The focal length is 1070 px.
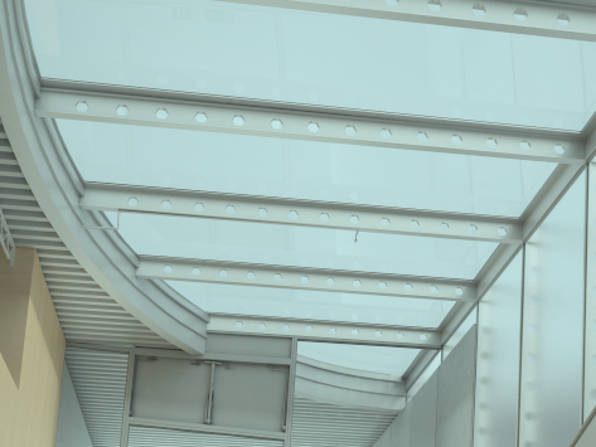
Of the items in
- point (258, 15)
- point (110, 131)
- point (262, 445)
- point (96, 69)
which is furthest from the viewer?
point (262, 445)

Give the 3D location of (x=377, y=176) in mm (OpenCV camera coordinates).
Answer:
(736, -403, 10380)

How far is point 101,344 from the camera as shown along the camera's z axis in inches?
537

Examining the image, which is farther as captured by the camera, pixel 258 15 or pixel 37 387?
pixel 37 387

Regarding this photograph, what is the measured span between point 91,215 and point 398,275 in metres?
3.52

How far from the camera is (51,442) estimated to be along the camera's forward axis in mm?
12609

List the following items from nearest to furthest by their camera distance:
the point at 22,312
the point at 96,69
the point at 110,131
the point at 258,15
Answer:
the point at 258,15 < the point at 96,69 < the point at 110,131 < the point at 22,312

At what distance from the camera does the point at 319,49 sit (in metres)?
8.59

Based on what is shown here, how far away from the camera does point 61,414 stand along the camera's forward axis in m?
13.2

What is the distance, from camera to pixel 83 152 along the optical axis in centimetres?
1015

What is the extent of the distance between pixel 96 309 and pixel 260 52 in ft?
15.7

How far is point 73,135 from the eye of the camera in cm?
987

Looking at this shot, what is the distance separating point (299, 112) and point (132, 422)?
5.45 metres

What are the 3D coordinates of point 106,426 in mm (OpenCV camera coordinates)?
(-2358, 2424, 13190)

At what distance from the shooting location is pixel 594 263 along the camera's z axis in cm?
890

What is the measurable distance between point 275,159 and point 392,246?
7.22ft

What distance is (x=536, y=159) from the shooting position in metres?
9.50

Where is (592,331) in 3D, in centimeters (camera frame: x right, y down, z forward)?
(237, 83, 863)

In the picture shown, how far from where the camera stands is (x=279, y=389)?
1370 cm

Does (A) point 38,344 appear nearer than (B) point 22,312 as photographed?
No

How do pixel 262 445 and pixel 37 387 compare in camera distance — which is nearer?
pixel 37 387

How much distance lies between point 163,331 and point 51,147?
12.2 feet

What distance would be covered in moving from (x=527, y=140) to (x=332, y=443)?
17.7ft
